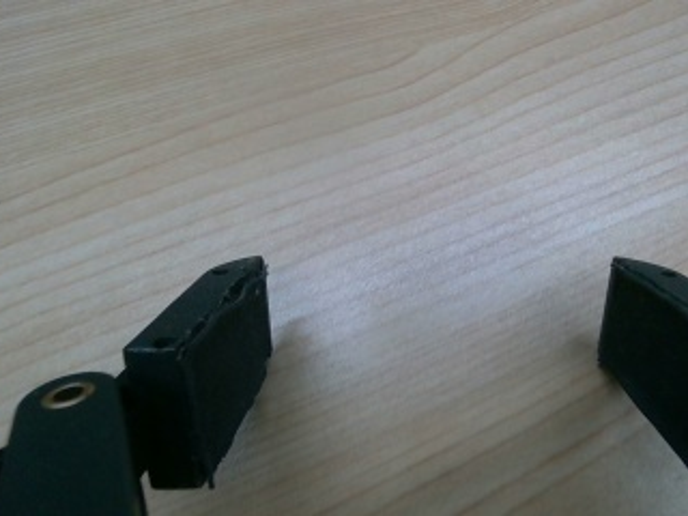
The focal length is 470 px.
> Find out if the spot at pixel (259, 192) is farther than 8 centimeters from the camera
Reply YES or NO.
YES
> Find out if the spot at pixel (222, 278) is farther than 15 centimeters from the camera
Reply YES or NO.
NO
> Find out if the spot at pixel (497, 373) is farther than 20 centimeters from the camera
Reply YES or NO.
NO
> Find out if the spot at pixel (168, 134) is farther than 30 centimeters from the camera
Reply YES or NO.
NO
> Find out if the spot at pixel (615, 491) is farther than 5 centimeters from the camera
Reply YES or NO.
YES
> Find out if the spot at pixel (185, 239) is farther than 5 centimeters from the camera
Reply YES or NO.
YES
